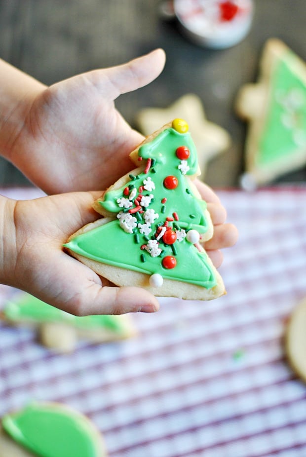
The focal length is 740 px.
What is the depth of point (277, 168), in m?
0.523
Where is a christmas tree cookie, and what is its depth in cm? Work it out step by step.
Position in the image: (153, 222)
Opposite edges: (147, 287), (164, 126)
Size in the image = sqrt((164 - 147)^2 + (287 - 126)^2) = 162 px
Real size ≈ 7.7 cm
Distance = focal length * real size / size in the image = 740 * 7.7 / 162 = 35.2 cm
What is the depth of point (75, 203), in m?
0.366
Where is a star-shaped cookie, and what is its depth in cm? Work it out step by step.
Position in the image: (197, 122)
Opposite edges: (143, 108), (228, 146)
Size in the image = sqrt((228 - 143)^2 + (146 - 108)^2) = 93 px
Real size ≈ 6.6 cm
Distance = focal length * real size / size in the image = 740 * 6.6 / 93 = 52.5 cm
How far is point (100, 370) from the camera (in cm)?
44.4
